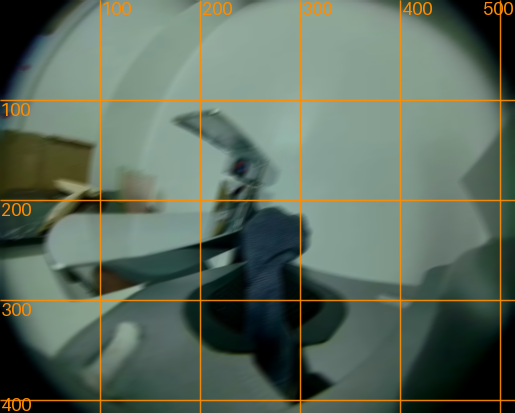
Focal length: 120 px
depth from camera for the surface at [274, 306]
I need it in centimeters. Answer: 7.8 cm
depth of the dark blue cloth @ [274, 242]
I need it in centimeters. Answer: 8.9 cm
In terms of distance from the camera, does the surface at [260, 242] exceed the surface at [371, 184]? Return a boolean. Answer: false
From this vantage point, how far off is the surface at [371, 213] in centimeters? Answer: 12.6 cm
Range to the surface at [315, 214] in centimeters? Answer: 15.5 cm
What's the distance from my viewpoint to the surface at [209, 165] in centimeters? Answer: 21.5 cm
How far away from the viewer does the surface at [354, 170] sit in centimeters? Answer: 13.4 cm
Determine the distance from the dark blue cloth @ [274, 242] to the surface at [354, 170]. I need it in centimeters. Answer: 14.6 cm
